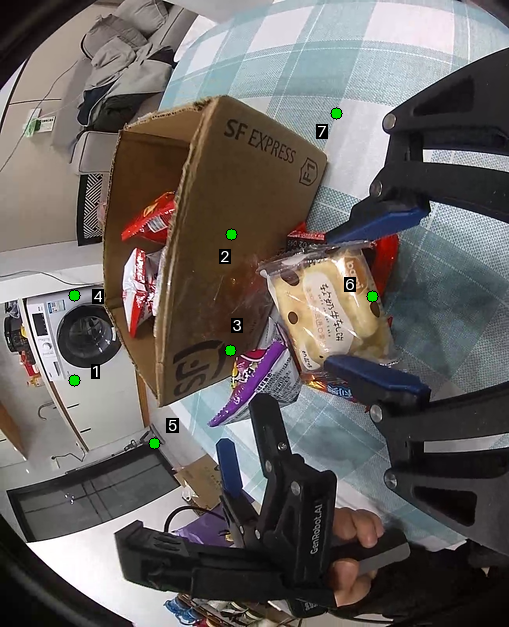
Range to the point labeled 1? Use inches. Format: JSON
{"estimate_in": 50}
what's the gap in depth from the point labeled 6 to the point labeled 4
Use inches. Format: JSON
{"estimate_in": 37}
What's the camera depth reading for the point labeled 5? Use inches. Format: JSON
{"estimate_in": 81}
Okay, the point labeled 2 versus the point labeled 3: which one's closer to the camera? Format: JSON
{"estimate": "point labeled 2"}
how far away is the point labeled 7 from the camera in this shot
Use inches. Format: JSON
{"estimate_in": 5}
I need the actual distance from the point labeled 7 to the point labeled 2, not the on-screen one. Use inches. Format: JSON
{"estimate_in": 5}
